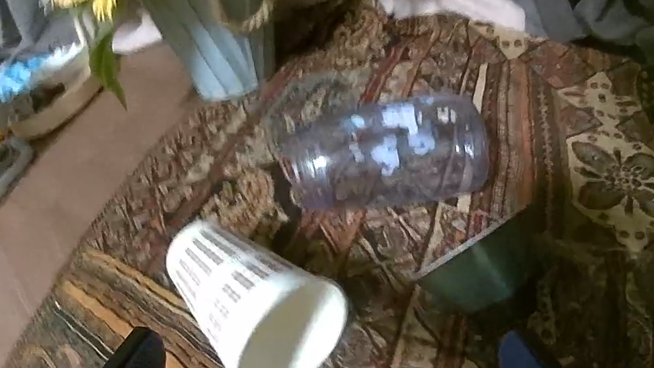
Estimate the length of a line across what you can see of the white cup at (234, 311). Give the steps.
Real size ≈ 9.8 cm
Edge pixels: (173, 282), (327, 357)
Apparent size = √((327 − 173)² + (357 − 282)²) = 171 px
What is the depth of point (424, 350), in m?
0.22
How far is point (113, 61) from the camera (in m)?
0.32
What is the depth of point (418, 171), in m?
0.25
